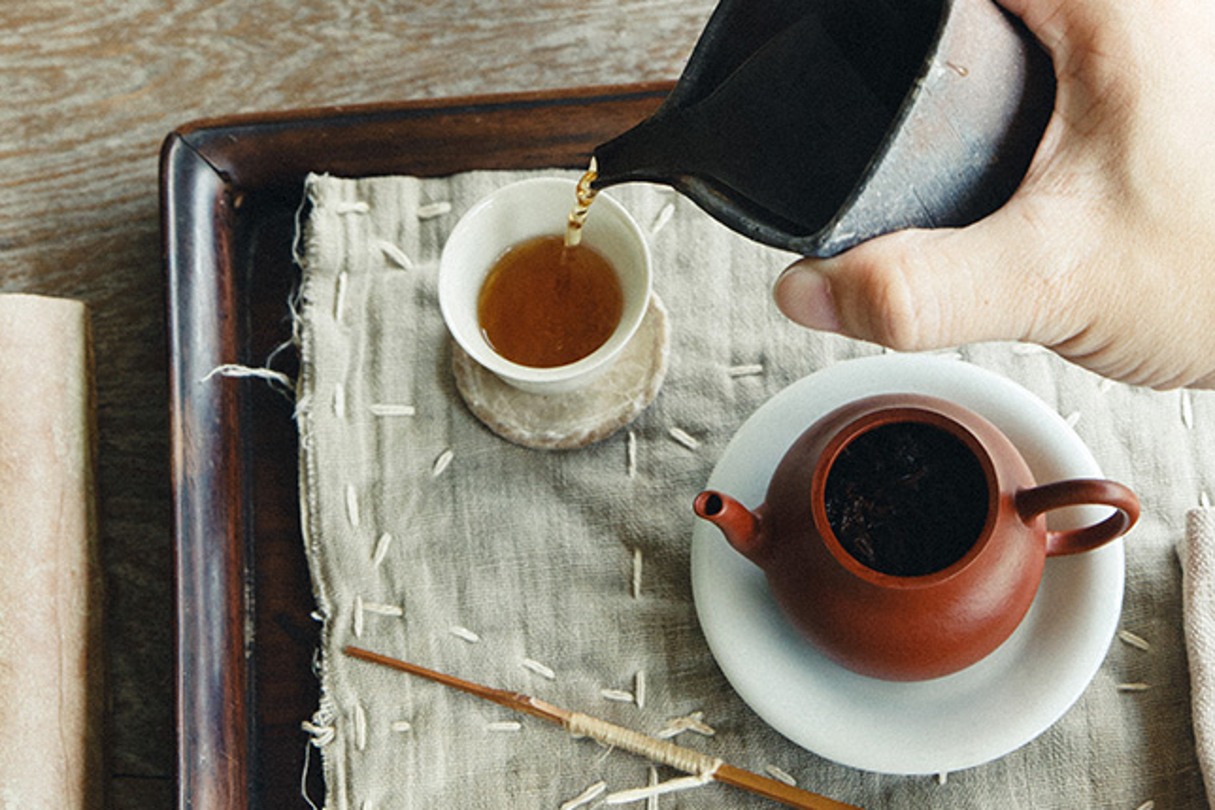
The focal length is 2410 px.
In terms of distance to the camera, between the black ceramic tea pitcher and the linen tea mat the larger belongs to the linen tea mat.
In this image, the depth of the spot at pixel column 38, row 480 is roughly 650 mm.
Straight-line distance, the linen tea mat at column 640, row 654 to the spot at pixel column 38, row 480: 169 mm.
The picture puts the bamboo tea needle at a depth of 638 mm.
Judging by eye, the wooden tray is 670 mm from the camera.
